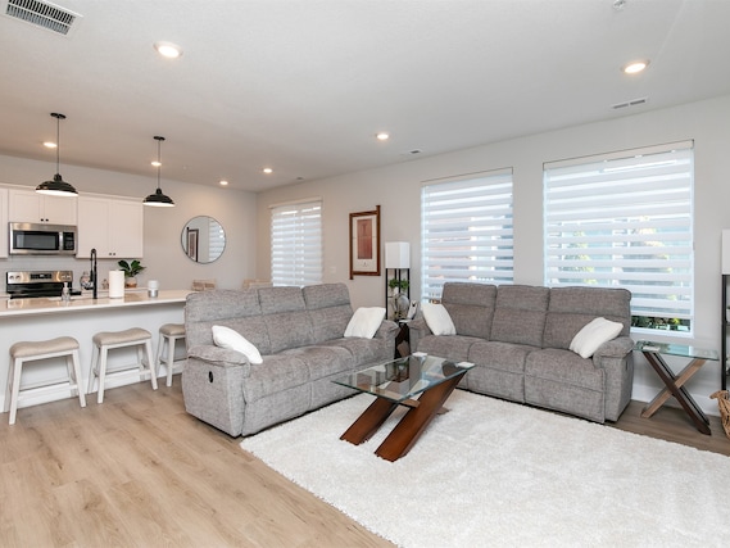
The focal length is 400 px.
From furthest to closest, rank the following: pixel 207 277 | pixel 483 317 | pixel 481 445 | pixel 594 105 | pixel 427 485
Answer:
pixel 207 277, pixel 483 317, pixel 594 105, pixel 481 445, pixel 427 485

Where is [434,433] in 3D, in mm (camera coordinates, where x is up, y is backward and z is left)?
(-1198, -3010, -520)

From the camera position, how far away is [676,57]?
2.81m

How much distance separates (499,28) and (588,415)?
9.61 feet

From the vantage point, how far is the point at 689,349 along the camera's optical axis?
3.38 metres

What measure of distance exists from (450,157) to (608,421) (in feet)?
11.2

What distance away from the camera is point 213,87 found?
317cm

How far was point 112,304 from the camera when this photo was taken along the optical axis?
3.73 meters

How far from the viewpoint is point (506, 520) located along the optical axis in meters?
2.01

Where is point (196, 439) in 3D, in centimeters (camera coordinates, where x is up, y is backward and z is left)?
(-123, -294, 125)

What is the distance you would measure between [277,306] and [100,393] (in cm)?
180

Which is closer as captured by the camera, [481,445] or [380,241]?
[481,445]

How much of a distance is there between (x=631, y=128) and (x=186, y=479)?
15.7ft

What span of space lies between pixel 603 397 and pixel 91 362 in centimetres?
475

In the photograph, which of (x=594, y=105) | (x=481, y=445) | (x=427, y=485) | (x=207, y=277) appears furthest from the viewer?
(x=207, y=277)

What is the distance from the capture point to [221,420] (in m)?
2.99

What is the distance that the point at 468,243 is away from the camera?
507 cm

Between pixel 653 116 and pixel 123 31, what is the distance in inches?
173

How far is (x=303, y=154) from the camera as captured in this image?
5.21m

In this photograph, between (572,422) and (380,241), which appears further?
(380,241)

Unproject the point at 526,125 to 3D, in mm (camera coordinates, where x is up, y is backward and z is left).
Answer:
(1544, -4170, -1675)

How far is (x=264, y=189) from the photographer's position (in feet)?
25.2

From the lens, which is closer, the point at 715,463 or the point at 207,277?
the point at 715,463
